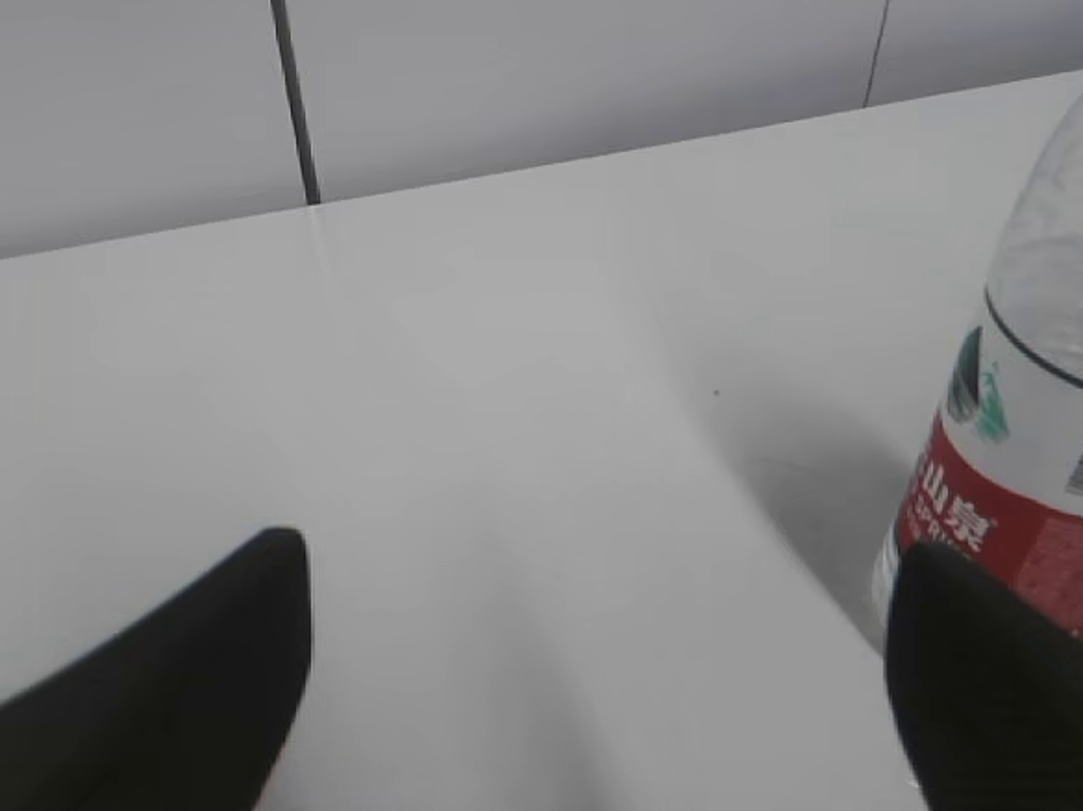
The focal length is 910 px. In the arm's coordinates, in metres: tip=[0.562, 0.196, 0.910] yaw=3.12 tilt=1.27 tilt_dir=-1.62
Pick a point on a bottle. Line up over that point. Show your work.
Bottle: at (1050, 476)
Where the gripper would land: below the picture
Gap right in the picture ≈ 0.107 m
Gap up in the picture ≈ 0.075 m
Picture right, in the arm's axes = (cos(yaw), sin(yaw)) = (cos(3.12), sin(3.12)) = (-1.000, 0.022)
Picture up, in the arm's axes = (-sin(yaw), cos(yaw)) = (-0.022, -1.000)
Move = gap right × picture right + gap up × picture up = 0.107 × (-1.000, 0.022) + 0.075 × (-0.022, -1.000) = (-0.109, -0.073) m
Target = tip + move = (0.562, 0.196) + (-0.109, -0.073) = (0.453, 0.123) m
Length of the move = √((-0.109)² + (-0.073)²) = 0.131 m
Lined up to begin with (within 0.02 m)? 0.131 ≥ 0.02, so no
